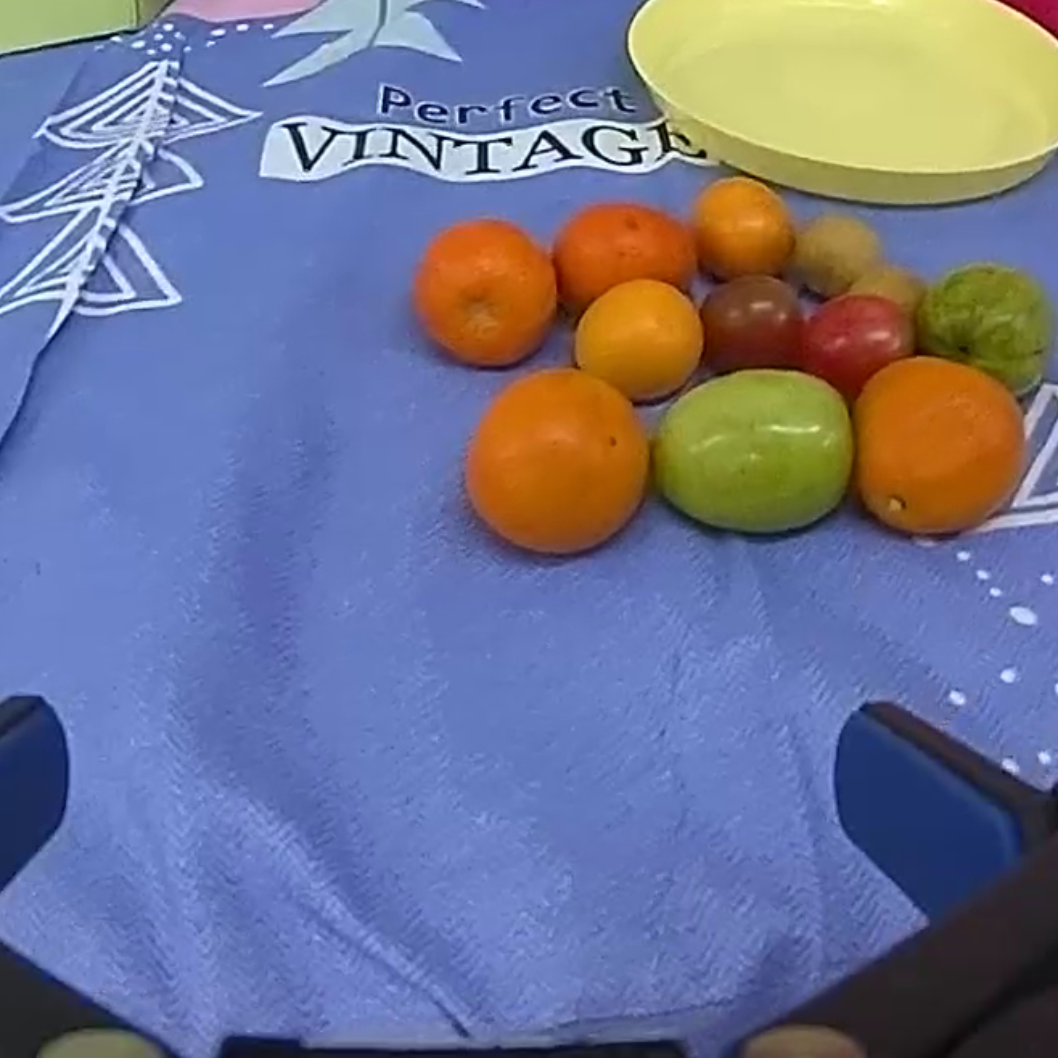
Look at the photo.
If a card slides sideways across the lens and the green apple is still visible after the green guava is hidden, which side did the card come from, right or left? Answer: Right.
If the green apple got shoved away from the green guava, would it move to the right from the camera's view? Answer: No.
